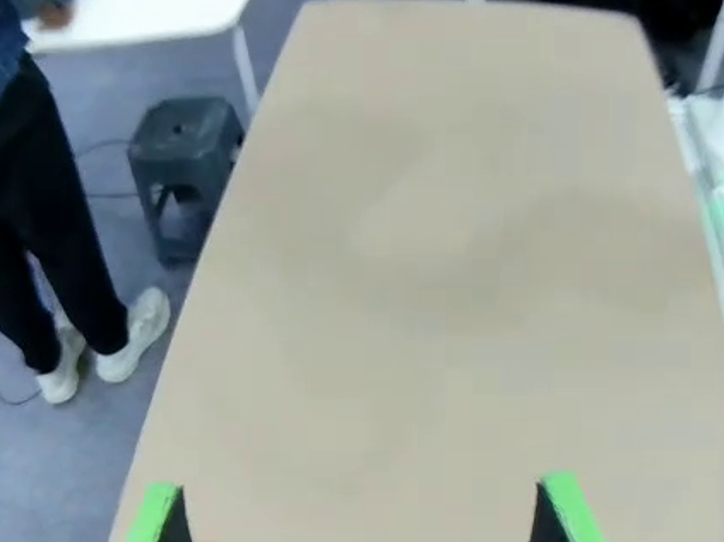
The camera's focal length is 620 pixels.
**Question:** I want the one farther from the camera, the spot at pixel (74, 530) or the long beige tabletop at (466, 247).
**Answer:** I'd go with the spot at pixel (74, 530).

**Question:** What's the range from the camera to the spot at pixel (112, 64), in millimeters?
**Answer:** 2657 millimeters, roughly.

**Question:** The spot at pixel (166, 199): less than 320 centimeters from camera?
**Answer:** Yes

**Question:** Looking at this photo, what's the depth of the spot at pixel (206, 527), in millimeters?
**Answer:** 516 millimeters.

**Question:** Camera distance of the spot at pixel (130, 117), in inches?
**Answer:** 93.5 inches.

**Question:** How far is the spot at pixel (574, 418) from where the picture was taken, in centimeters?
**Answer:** It's 55.3 centimeters away.

